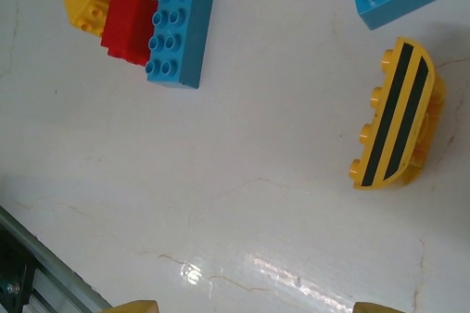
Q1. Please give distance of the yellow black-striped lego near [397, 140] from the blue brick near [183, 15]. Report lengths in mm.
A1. 159 mm

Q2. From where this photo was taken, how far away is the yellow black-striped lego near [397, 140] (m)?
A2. 0.144 m

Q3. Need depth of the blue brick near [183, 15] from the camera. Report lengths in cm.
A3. 22.8 cm

